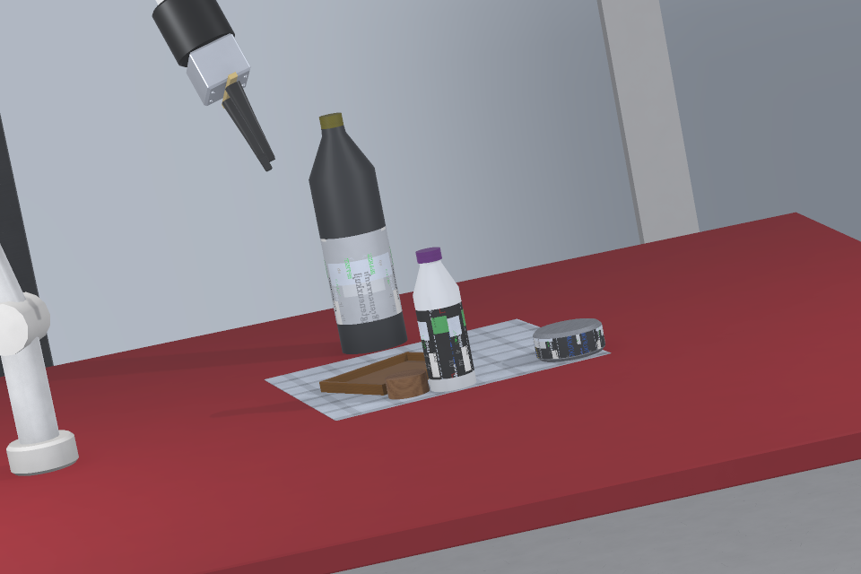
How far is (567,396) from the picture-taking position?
3.398 metres

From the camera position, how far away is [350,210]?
3.878 m

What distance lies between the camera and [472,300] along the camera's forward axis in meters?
4.162

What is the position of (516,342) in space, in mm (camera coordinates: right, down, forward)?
(108, 70, 3784)

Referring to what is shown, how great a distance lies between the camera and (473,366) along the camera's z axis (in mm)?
3571

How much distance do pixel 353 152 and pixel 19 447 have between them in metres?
0.639

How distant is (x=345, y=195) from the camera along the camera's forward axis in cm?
387.5

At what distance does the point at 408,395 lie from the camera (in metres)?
3.558

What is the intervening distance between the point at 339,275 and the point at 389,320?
8.8 cm

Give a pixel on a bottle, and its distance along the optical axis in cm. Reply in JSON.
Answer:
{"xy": [442, 325], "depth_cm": 354.1}

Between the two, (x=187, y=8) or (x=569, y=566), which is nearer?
(x=187, y=8)

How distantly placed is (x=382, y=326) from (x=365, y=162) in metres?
0.214

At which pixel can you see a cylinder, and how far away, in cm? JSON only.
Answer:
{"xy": [407, 384], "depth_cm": 355.6}

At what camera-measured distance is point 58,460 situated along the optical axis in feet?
11.576

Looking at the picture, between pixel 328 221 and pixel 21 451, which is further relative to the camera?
pixel 328 221

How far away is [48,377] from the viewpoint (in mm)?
4192

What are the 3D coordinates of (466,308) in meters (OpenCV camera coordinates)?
(0.050, 0.029, 4.106)

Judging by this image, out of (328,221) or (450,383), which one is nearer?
(450,383)

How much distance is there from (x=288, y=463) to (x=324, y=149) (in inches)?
26.64
